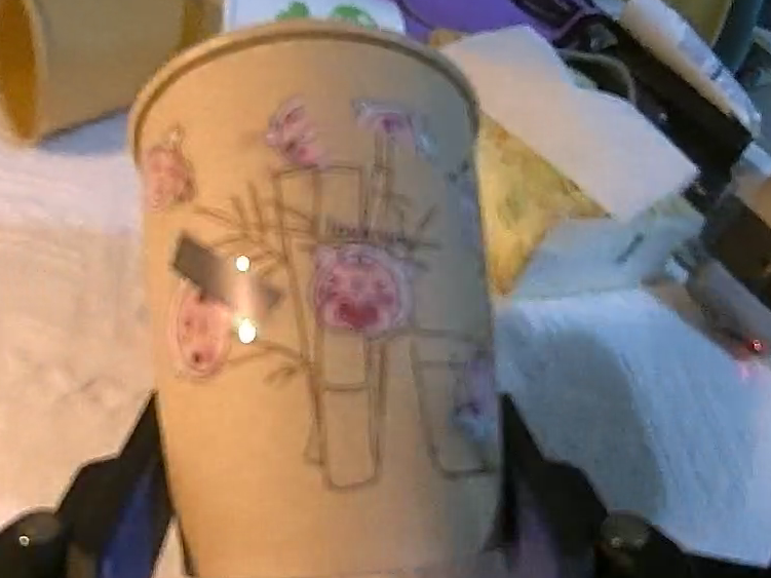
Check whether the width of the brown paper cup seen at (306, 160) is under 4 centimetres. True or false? False.
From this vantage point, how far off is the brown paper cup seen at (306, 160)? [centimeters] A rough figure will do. Maybe 9 centimetres.
